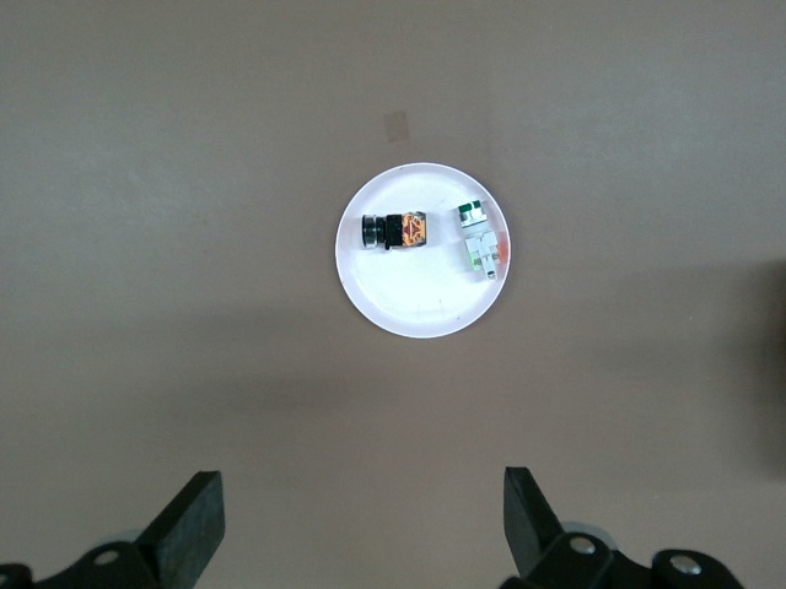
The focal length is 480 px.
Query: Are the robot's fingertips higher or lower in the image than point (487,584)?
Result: higher
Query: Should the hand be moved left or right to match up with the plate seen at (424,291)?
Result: right
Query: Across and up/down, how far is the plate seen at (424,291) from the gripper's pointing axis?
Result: 4.0 centimeters right, then 4.0 centimeters up
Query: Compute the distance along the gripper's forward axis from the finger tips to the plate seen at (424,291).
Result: 36.1 centimeters
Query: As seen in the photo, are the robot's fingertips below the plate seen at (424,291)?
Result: yes
